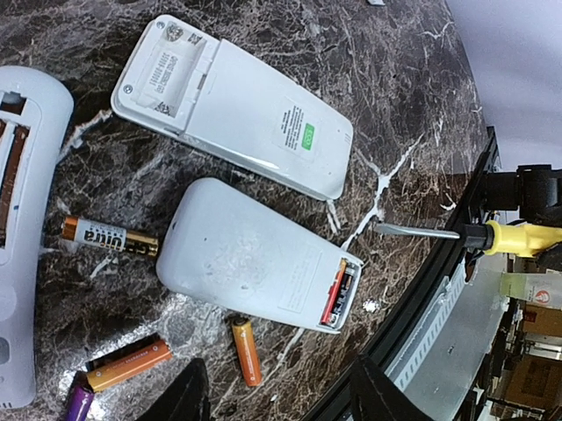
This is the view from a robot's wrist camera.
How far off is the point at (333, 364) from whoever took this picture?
The distance between the lens and the point at (333, 364) is 20.9 cm.
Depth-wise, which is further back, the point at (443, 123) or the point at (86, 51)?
Comparing how far the point at (443, 123) and the point at (86, 51) are from the camera, the farther is the point at (443, 123).
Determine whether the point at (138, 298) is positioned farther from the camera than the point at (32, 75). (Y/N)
Y.
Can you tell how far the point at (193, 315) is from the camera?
The distance from the camera to the point at (193, 315) is 14.3 cm.
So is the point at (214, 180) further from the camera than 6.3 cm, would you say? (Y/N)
Y.
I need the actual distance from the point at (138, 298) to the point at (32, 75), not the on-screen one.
Taking depth into account, the point at (138, 298) and the point at (32, 75) are 10.7 cm apart.
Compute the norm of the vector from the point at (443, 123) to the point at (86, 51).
The point at (443, 123) and the point at (86, 51) sit about 37.2 cm from each other.
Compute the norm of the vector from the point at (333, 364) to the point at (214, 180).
The segment joining the point at (333, 364) and the point at (214, 180) has a length of 16.9 cm.
